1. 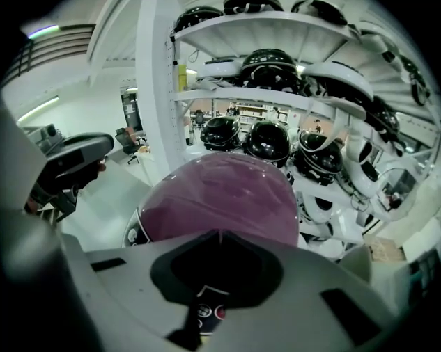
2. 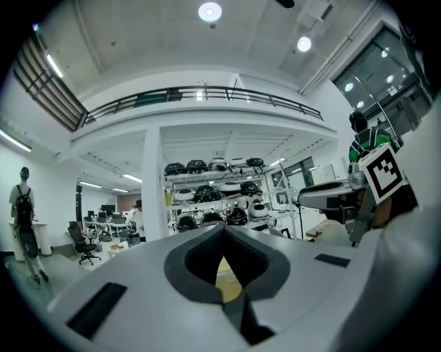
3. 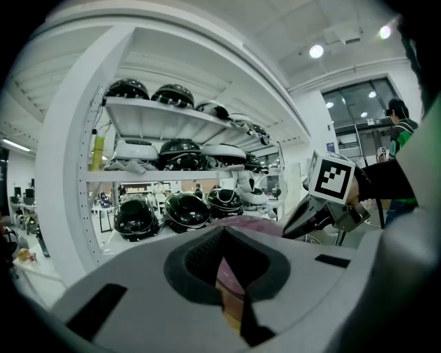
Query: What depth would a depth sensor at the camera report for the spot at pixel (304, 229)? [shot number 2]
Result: The z-distance from the camera to the spot at pixel (304, 229) is 240.5 cm.
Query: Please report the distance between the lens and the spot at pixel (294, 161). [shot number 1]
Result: The camera sees the spot at pixel (294, 161) at a depth of 68.8 cm.
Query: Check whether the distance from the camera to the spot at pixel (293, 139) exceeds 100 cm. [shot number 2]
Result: Yep.
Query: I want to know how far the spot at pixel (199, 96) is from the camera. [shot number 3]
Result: The range from the camera to the spot at pixel (199, 96) is 159.5 cm.
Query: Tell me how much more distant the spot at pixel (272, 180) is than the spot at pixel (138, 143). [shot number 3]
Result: Relative to the spot at pixel (138, 143), the spot at pixel (272, 180) is further back by 407.7 cm.
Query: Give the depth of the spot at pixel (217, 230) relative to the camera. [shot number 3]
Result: The distance from the camera to the spot at pixel (217, 230) is 9.4 cm.
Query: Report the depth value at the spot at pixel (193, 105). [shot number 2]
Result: From the lens, the spot at pixel (193, 105) is about 148.9 cm away.
